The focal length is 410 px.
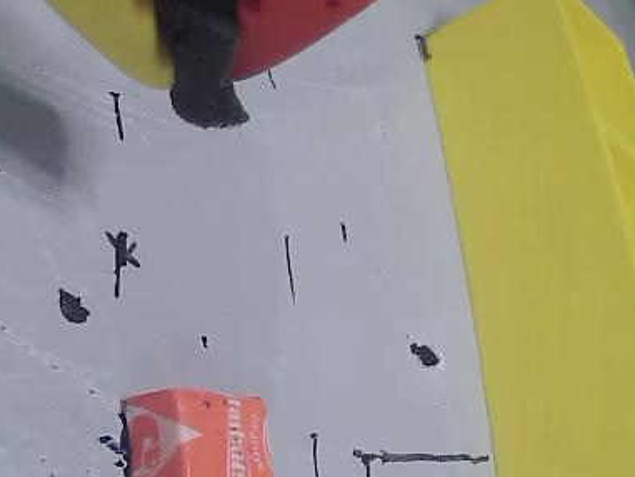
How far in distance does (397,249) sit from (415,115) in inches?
4.20

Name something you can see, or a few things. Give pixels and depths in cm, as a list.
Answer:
- candy (197, 461): 12.3 cm
- yellow box (562, 297): 27.7 cm

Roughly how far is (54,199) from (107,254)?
0.03 meters

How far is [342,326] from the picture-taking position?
0.21m

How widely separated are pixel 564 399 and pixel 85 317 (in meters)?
0.27

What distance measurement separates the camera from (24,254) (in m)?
0.12

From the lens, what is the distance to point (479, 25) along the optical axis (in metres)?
0.33

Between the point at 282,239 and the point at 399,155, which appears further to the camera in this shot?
the point at 399,155

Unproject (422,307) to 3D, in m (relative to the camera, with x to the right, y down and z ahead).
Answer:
(0.061, 0.042, 0.255)

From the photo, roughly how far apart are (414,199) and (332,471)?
0.17m

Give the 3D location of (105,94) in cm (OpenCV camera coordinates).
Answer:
(-8.4, -5.8, 15.6)

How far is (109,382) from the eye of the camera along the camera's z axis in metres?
0.13

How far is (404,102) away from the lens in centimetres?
30.0

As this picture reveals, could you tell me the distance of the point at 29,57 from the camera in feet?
0.46

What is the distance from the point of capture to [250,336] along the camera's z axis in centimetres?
17.2

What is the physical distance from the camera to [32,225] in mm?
125

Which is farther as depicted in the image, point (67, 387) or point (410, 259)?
point (410, 259)
